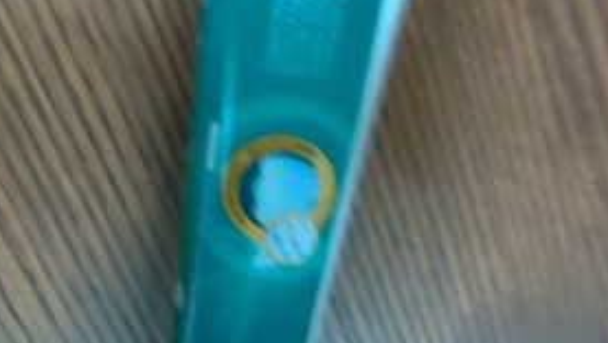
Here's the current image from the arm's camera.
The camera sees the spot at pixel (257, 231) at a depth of 9.8 cm.
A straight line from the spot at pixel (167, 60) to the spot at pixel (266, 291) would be 3.7 cm long.
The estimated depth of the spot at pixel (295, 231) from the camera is 9.9 cm.
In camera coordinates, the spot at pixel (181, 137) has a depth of 11.0 cm.
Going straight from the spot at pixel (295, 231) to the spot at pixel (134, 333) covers 4.2 cm.
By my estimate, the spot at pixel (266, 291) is 10.1 cm from the camera.
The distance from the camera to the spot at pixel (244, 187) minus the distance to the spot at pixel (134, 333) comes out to -2.7 cm.
